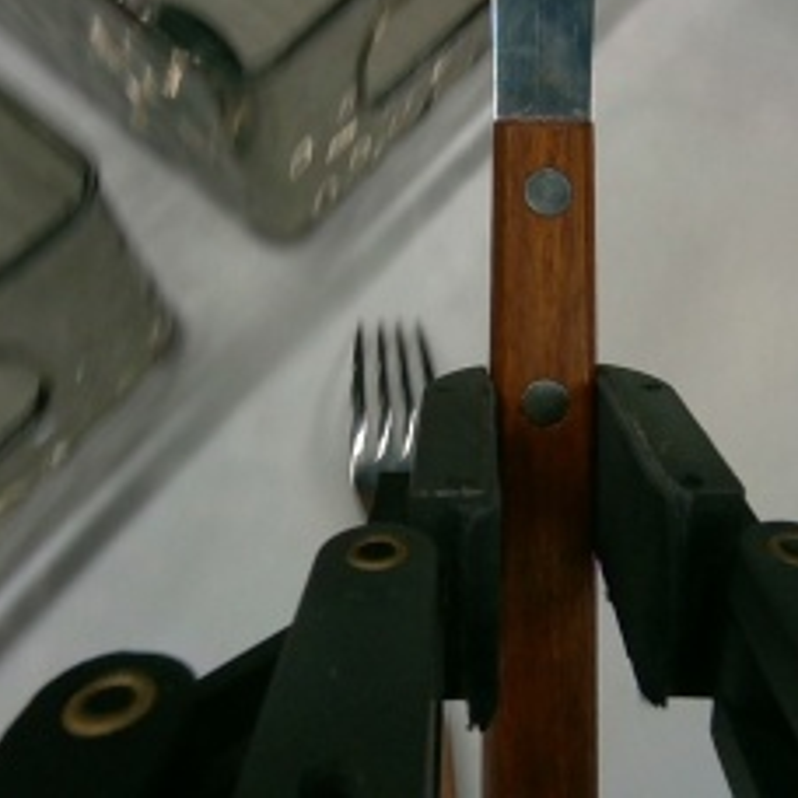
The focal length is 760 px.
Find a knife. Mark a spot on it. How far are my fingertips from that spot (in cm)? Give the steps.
Where the fingertips would meet: pixel (543, 429), depth: about 11.4 cm
Knife: pixel (544, 733), depth: about 9.0 cm
Ahead = object depth - fingertip depth = 9.0 - 11.4 = -2.4 cm
Right of the fingertips: about -0.2 cm
Down from the fingertips: about 3.5 cm
Distance = sqrt(ahead^2 + right^2 + down^2) = sqrt((-2.4)^2 + (-0.2)^2 + 3.5^2) = 4.2 cm
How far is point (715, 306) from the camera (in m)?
0.231
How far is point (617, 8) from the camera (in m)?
0.259
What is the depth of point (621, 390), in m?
0.089
